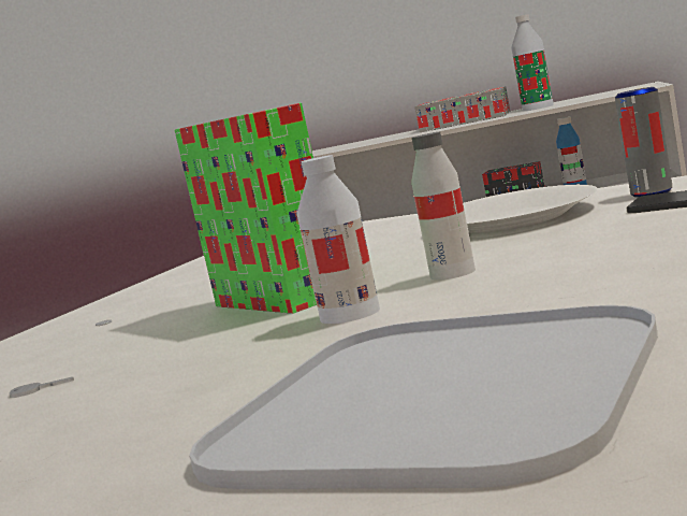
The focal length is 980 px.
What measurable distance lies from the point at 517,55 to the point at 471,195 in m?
0.375

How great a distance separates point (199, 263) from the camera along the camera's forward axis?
1.493 metres

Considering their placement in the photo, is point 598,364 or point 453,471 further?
point 598,364

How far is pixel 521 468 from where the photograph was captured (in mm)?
484

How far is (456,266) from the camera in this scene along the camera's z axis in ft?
3.271

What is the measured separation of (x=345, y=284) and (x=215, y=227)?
0.750ft

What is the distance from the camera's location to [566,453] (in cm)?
48.7

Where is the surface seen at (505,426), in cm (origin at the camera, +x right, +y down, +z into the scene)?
(9.2, 9.6, 55.7)

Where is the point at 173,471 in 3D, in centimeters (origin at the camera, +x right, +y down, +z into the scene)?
(-10.6, 13.3, 60.8)

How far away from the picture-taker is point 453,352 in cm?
72.6

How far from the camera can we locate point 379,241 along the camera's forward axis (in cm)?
134.1

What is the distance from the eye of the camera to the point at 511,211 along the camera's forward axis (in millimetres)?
1331

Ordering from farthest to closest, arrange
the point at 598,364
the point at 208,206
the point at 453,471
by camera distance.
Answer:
the point at 208,206 > the point at 598,364 > the point at 453,471

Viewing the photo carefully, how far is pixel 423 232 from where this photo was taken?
1006 millimetres

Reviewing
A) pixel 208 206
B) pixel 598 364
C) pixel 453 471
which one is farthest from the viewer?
pixel 208 206

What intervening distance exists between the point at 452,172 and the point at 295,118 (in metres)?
0.168

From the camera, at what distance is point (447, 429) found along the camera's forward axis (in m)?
0.571

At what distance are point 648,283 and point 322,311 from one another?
0.295m

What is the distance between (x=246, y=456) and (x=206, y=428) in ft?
0.292

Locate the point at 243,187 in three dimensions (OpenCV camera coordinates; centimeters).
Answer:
(-10.3, -7.2, 100.3)

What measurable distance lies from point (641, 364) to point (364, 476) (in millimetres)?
202

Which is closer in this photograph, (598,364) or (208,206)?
(598,364)
